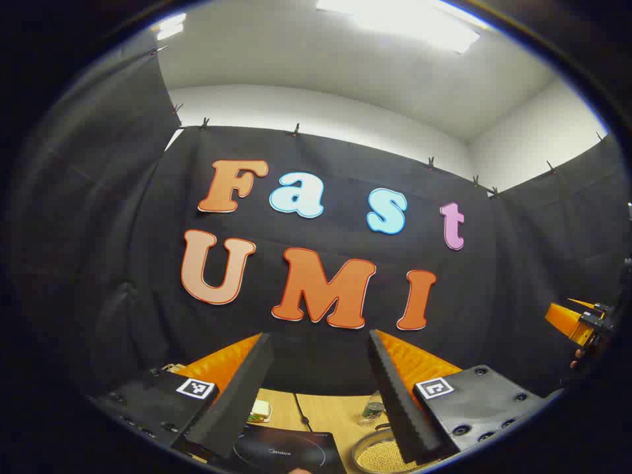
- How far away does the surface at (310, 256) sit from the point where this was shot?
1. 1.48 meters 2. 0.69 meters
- 2.
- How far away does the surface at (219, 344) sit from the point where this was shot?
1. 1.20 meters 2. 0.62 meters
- 2.
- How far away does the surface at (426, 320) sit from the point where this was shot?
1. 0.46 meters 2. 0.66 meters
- 2.
